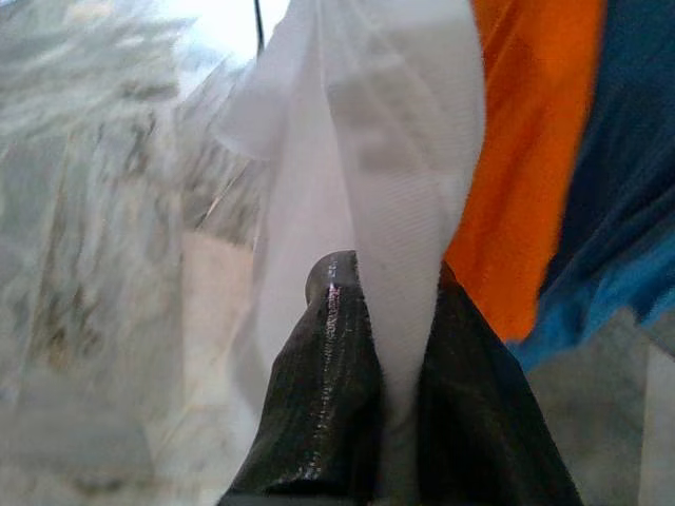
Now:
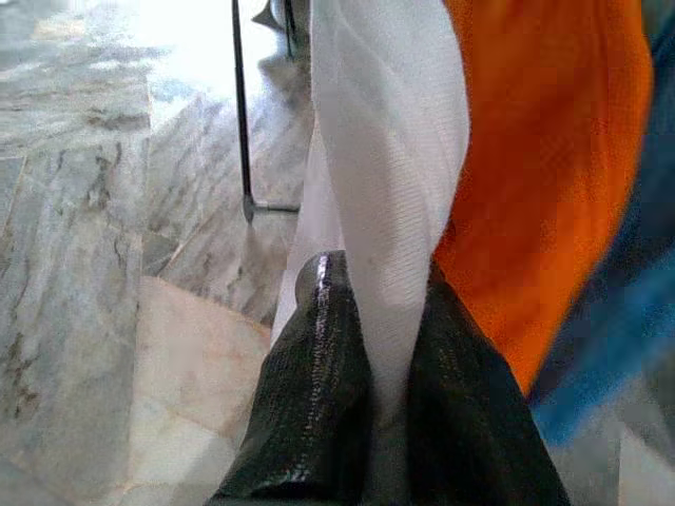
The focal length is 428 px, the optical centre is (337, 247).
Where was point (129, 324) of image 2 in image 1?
[174, 272]
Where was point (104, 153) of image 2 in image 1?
[139, 123]
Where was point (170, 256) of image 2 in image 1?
[206, 211]
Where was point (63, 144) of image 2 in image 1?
[101, 118]
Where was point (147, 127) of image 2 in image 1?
[175, 95]
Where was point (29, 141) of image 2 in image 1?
[71, 118]
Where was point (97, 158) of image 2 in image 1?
[133, 128]
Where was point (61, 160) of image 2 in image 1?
[101, 132]
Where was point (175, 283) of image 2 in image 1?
[213, 234]
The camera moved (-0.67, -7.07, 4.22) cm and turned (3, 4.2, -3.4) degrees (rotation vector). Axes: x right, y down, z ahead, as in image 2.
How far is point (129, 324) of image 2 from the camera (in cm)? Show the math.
In image 1: (174, 272)
Lens distortion: small
Corrected for the turn = (174, 272) rotated by (-3, -4.2, 3.4) degrees = (134, 285)
Disparity in y = 285 - 324 = -39 px
Pixels from centre = 285 - 247 = 38 px
Depth = (focal length * move down - pixels from centre * move ahead) / disparity = (428 * (-7.07) - 38 * 4.22) / (-39) = (-3025.96 - 160.36) / (-39) = -3186.32 / (-39) = 81.7 cm
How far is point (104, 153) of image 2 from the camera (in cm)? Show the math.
In image 1: (139, 123)
Lens distortion: small
Corrected for the turn = (139, 123) rotated by (-3, -4.2, 3.4) degrees = (110, 130)
Disparity in y = 130 - 153 = -23 px
Pixels from centre = 130 - 247 = -117 px
Depth = (focal length * move down - pixels from centre * move ahead) / disparity = (428 * (-7.07) - (-117) * 4.22) / (-23) = (-3025.96 - (-493.74)) / (-23) = -2532.22 / (-23) = 110.1 cm
